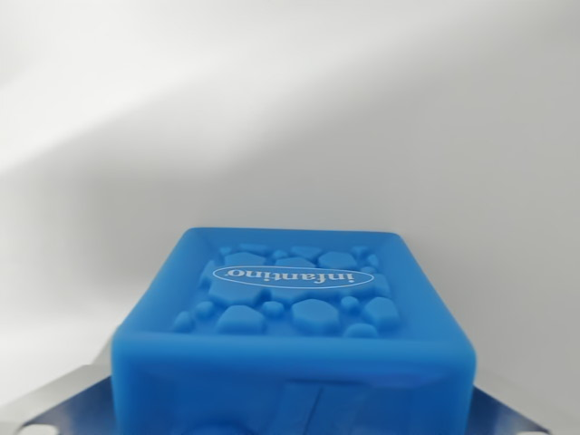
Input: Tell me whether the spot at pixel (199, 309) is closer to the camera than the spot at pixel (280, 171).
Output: Yes.
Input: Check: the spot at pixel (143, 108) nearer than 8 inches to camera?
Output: Yes.
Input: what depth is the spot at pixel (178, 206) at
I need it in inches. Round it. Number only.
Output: 5
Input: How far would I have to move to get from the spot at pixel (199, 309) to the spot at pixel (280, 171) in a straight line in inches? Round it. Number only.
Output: 2
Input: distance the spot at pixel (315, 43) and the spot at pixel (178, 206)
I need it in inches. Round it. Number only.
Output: 2
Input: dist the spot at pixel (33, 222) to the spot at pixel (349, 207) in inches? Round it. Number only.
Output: 3
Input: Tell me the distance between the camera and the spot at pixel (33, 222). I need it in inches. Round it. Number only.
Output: 5
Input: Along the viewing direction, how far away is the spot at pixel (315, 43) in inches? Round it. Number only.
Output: 4
